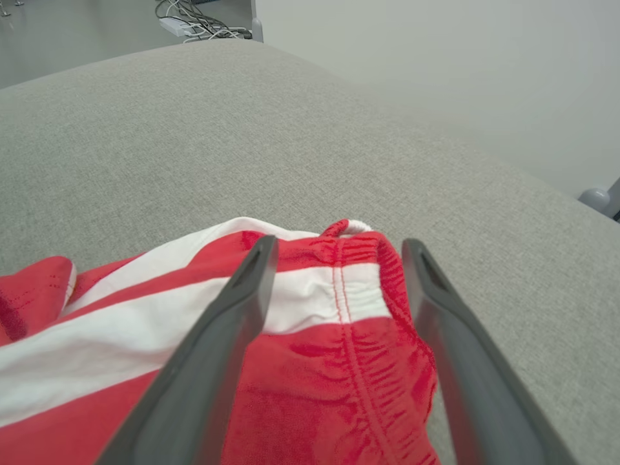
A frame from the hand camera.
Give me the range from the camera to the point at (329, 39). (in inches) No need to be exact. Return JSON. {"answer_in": 30}
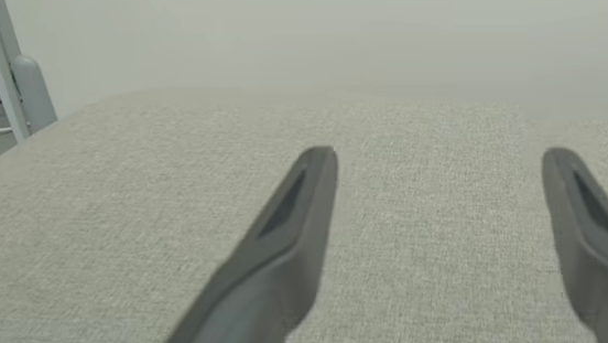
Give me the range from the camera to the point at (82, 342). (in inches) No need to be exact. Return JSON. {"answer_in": 11}
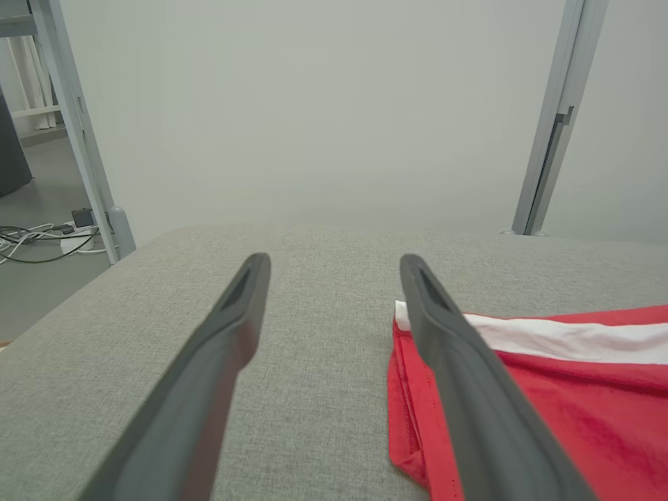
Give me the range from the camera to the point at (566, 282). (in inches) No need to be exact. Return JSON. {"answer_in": 13}
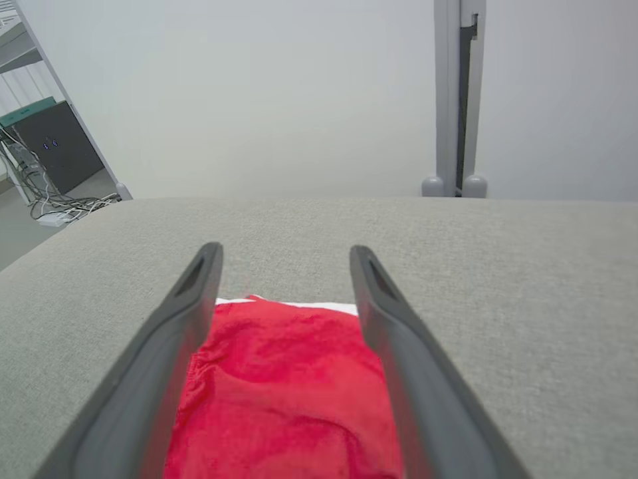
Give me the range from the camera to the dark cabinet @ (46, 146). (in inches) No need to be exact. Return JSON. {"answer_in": 66}
